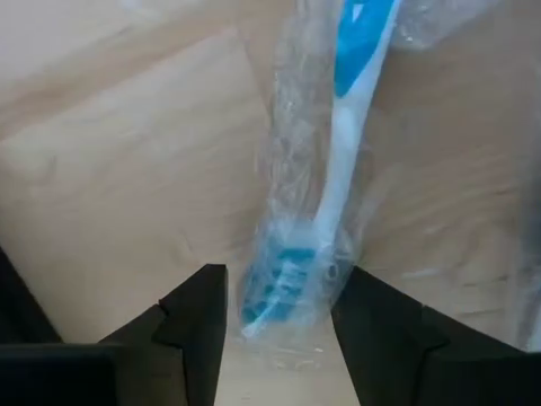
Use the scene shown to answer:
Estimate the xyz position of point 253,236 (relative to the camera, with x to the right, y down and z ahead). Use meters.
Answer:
(-0.005, 0.009, 0.101)

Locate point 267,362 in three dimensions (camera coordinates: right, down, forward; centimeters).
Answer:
(-0.1, 5.3, 12.1)

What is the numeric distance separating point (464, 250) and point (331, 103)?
47 millimetres

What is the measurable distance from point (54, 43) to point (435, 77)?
0.091 metres

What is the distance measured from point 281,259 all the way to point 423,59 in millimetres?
54

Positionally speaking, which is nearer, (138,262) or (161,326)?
(161,326)

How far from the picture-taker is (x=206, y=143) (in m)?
0.092

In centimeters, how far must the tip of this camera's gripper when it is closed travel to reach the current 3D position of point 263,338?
2.4

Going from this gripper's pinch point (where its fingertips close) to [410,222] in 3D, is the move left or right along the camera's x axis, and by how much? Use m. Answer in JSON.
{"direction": "right", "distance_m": 0.031}

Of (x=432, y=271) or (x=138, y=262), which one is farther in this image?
(x=138, y=262)

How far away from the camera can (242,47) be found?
0.265 ft

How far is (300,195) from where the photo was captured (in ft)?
0.300

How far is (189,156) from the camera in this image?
0.095 m

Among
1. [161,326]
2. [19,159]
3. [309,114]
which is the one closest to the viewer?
[161,326]

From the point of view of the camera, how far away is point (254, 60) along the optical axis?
0.081 metres

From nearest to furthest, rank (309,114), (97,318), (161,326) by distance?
1. (161,326)
2. (309,114)
3. (97,318)

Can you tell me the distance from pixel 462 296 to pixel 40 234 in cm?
13.0

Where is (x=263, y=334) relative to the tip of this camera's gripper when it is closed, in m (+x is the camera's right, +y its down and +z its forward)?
(-0.004, 0.020, 0.000)

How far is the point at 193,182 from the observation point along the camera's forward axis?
9.8cm

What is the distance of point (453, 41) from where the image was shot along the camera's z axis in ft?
0.237

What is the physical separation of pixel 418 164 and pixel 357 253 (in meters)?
0.027

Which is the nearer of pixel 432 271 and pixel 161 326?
pixel 161 326

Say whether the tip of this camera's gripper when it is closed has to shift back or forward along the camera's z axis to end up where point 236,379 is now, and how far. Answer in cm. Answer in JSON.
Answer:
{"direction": "forward", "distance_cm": 1.9}

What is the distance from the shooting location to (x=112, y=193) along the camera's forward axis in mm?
106

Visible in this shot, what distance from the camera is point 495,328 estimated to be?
0.097 metres

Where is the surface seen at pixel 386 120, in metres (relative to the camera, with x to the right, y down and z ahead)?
(0.025, -0.018, 0.081)
